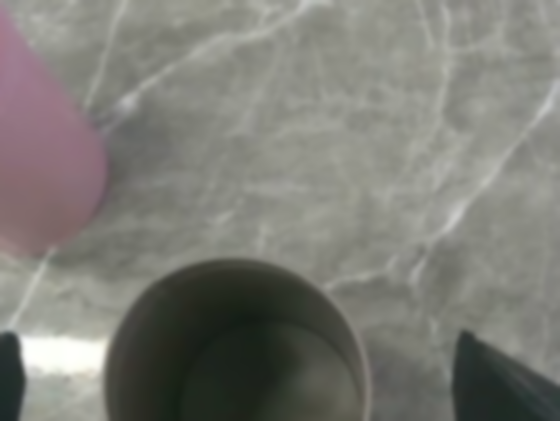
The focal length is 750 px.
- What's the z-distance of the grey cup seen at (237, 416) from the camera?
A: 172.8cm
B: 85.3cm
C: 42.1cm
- C
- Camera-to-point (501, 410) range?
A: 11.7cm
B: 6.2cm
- A
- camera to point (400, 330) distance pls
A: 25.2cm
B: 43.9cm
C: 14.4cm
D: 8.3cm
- B
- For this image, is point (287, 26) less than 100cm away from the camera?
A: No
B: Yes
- B
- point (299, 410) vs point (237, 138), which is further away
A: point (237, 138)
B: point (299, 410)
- A
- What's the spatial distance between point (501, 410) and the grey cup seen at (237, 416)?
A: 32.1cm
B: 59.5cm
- A
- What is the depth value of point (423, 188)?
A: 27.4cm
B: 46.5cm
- B
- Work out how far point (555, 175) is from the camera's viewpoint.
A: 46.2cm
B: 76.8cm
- A
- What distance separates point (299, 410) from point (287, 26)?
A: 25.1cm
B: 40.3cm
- A
